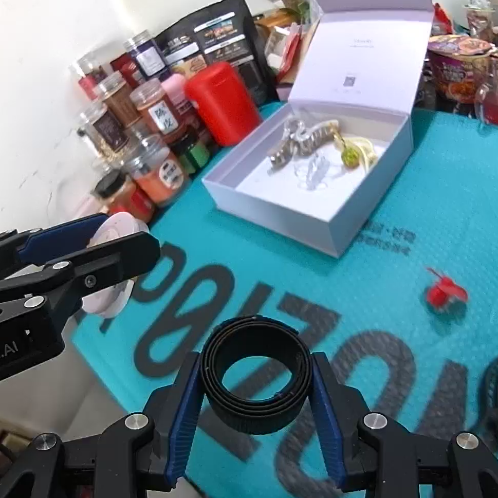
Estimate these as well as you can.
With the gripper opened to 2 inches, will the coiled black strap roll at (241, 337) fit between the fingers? yep
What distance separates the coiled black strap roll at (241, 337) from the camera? 4.7 inches
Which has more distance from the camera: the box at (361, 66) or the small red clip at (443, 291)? the box
